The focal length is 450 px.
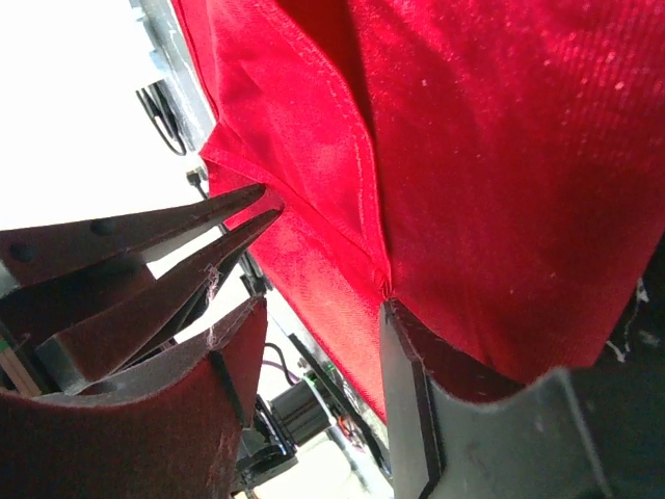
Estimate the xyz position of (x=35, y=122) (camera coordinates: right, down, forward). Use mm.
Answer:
(-362, -155, 554)

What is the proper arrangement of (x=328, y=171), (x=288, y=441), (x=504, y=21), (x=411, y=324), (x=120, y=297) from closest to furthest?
(x=504, y=21) < (x=411, y=324) < (x=328, y=171) < (x=120, y=297) < (x=288, y=441)

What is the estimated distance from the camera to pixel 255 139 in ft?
0.677

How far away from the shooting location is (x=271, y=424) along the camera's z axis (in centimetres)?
47.7

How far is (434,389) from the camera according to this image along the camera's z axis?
69mm

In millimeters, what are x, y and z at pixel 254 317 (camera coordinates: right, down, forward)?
(-22, 19, 126)

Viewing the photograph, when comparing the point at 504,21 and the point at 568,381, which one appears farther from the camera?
the point at 504,21

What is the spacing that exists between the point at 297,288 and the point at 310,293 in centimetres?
1.3

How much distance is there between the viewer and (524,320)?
9.4cm

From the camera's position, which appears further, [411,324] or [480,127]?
[411,324]

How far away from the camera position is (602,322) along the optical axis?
77 mm

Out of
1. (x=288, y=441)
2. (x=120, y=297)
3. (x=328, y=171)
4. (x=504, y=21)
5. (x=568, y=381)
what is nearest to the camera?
(x=568, y=381)

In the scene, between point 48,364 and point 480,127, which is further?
point 48,364

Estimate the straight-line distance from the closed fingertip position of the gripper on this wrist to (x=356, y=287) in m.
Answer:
0.037

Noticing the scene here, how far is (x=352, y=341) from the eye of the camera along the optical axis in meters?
0.203

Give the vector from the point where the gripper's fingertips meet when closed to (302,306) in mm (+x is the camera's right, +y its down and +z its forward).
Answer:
(-11, 10, 86)

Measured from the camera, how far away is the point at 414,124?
0.314ft

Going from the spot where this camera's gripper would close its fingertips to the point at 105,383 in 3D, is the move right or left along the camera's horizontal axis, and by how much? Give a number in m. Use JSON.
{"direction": "left", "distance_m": 0.036}

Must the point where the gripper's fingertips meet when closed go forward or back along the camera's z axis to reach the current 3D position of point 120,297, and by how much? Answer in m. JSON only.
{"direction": "forward", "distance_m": 0.051}

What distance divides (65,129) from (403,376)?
61.8cm

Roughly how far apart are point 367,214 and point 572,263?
0.066 m

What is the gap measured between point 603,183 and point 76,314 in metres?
0.183

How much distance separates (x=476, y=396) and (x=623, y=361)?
33mm

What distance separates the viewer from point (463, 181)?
0.090 metres

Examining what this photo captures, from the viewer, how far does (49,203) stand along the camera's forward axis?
58.6cm

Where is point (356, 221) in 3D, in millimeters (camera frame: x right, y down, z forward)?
(8, -9, 149)

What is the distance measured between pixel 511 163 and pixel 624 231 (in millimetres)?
21
